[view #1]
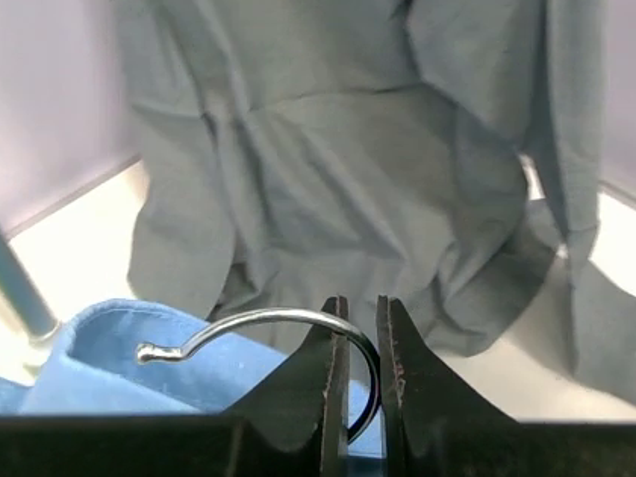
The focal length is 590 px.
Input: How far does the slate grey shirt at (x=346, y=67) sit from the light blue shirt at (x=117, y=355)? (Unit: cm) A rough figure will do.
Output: The segment joining the light blue shirt at (x=117, y=355) and the slate grey shirt at (x=346, y=67) has a length of 39 cm.
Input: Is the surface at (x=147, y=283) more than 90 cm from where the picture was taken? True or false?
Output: False
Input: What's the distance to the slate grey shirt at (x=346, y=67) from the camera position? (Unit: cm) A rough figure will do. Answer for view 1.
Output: Seen from the camera, the slate grey shirt at (x=346, y=67) lies at a depth of 52 cm.
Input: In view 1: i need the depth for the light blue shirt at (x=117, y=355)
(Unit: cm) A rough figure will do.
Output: The depth of the light blue shirt at (x=117, y=355) is 19 cm.
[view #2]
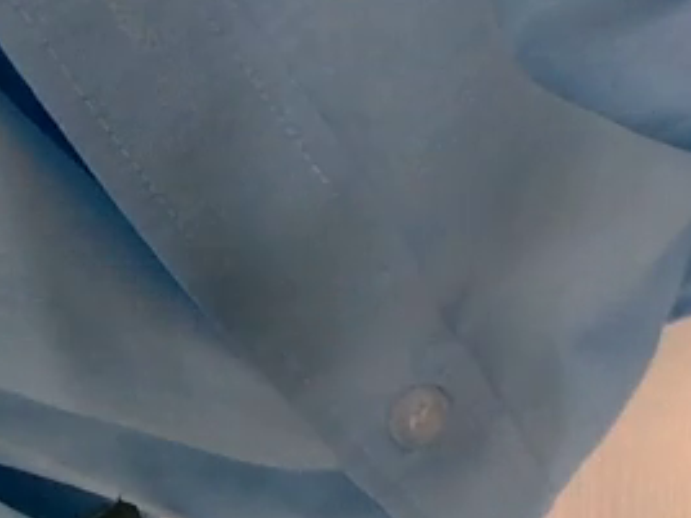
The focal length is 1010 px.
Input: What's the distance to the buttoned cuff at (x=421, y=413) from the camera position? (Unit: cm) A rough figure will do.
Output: Seen from the camera, the buttoned cuff at (x=421, y=413) lies at a depth of 18 cm.
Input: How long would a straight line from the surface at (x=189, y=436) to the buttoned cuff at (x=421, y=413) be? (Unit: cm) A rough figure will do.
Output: As the crow flies, the surface at (x=189, y=436) to the buttoned cuff at (x=421, y=413) is 4 cm.
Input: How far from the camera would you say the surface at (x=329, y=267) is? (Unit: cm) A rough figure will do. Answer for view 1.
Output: In camera coordinates, the surface at (x=329, y=267) has a depth of 57 cm.
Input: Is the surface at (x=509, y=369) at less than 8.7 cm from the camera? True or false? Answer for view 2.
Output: False
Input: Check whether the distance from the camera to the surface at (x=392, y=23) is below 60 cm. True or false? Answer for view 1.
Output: True
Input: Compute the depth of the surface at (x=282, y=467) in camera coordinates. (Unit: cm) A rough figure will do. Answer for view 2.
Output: The camera sees the surface at (x=282, y=467) at a depth of 18 cm.
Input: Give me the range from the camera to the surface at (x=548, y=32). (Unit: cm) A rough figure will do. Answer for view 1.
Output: Relative to the camera, the surface at (x=548, y=32) sits at a depth of 37 cm.
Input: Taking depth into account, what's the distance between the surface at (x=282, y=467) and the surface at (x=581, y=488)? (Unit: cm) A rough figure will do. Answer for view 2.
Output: The surface at (x=282, y=467) and the surface at (x=581, y=488) sit about 13 cm from each other.
